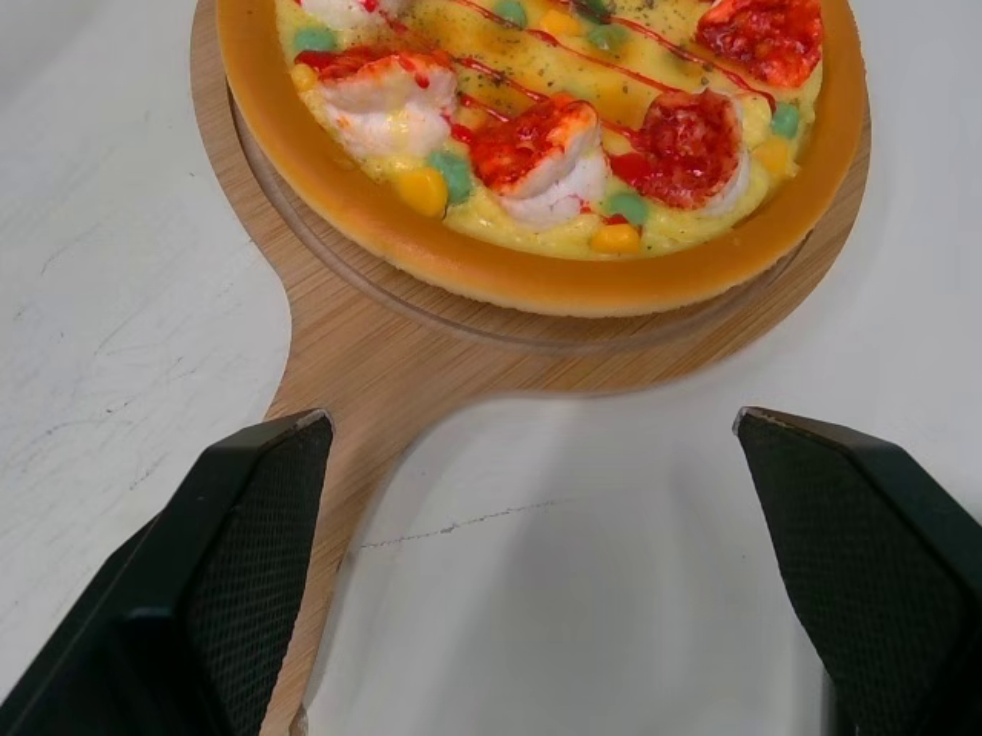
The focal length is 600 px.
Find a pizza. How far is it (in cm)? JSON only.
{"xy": [560, 129], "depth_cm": 12.3}
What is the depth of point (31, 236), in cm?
14.1
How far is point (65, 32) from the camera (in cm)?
15.6
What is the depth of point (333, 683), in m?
0.12
